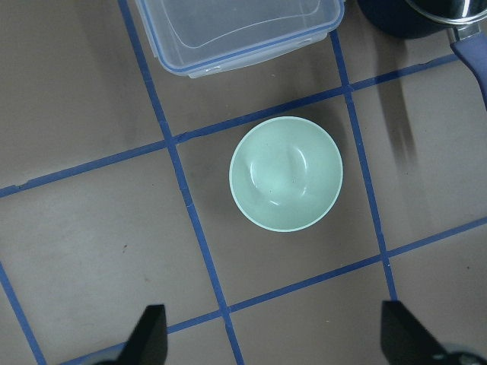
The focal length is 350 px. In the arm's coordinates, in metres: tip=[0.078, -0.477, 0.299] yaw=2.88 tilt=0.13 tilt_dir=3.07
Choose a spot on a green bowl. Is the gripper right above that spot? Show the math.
Green bowl: pixel (286, 167)
Spot straight below the gripper: (225, 207)
Gap right in the picture ≈ 0.081 m
Gap up in the picture ≈ 0.051 m
Picture right, in the arm's axes = (cos(yaw), sin(yaw)) = (cos(2.88), sin(2.88)) = (-0.966, 0.259)
Picture up, in the arm's axes = (-sin(yaw), cos(yaw)) = (-0.259, -0.966)
Move = gap right × picture right + gap up × picture up = 0.081 × (-0.966, 0.259) + 0.051 × (-0.259, -0.966) = (-0.091, -0.028) m
New position = tip + move = (0.078, -0.477) + (-0.091, -0.028) = (-0.013, -0.505) m
Distance to move = √((-0.091)² + (-0.028)²) = 0.095 m
Lined up (within 0.02 m)? 0.095 ≥ 0.02, so no
